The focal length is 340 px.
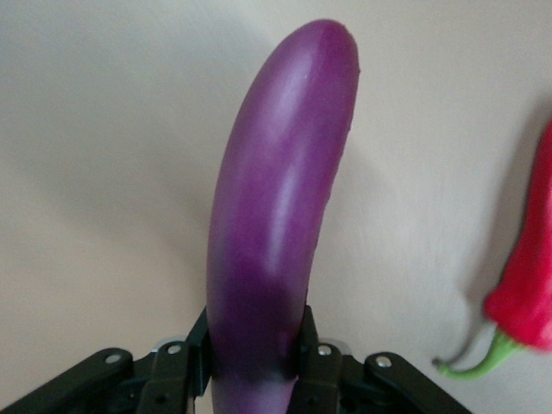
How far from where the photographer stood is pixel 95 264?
0.218 m

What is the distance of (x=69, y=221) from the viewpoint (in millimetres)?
214

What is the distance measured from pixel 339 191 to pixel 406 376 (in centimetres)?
11.4

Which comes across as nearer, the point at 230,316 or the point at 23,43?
the point at 230,316

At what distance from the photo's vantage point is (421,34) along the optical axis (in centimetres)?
18.0

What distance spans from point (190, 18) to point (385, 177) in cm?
14.3

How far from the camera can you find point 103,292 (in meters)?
0.221

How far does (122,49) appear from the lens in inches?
7.59

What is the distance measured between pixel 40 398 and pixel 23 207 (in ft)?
0.551

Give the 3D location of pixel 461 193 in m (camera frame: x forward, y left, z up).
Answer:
(0.193, -0.106, 0.010)

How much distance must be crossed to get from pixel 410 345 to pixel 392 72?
0.166 m

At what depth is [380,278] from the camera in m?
0.205

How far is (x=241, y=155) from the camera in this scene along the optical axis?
0.314ft

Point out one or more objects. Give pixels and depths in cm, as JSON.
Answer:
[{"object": "chili", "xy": [528, 289], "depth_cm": 17.9}, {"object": "eggplant", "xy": [276, 207], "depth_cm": 9.6}]

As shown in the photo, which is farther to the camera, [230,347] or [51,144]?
[51,144]

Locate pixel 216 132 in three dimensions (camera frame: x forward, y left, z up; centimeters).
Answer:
(19.7, 3.6, 4.6)

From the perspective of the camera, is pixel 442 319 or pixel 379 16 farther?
pixel 442 319

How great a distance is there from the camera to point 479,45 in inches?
7.02
